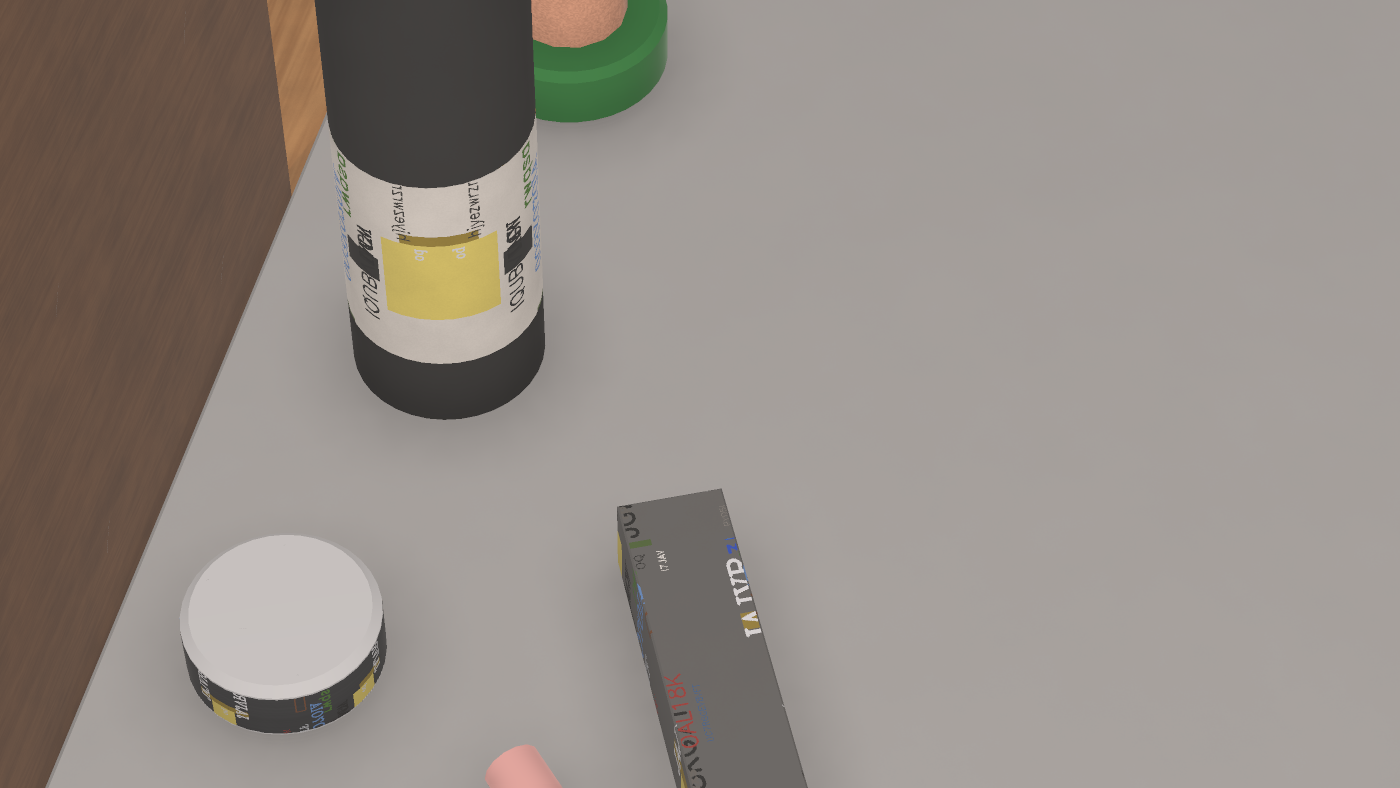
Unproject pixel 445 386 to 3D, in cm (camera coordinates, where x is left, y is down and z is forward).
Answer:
(11.3, -0.3, 149.1)

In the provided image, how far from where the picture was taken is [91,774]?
4.561 feet

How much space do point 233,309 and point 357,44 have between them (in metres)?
1.180

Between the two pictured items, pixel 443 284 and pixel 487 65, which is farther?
pixel 443 284

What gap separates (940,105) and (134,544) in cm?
91.8

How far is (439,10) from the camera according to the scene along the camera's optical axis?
4.338ft

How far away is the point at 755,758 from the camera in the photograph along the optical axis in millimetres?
1350

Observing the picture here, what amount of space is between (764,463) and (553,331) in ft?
0.403

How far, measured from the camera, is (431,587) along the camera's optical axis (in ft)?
4.762

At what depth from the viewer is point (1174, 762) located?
1.399 m

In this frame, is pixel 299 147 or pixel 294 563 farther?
pixel 299 147

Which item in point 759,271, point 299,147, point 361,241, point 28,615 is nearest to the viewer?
point 361,241

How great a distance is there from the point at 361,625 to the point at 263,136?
3.743 feet

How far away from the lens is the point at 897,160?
1612mm

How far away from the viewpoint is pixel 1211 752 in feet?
4.602

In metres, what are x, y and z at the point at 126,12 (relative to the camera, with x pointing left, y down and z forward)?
(0.364, -0.242, 2.124)

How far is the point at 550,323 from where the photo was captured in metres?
1.546

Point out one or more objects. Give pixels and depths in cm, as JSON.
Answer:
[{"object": "can", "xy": [283, 633], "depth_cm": 139.3}]
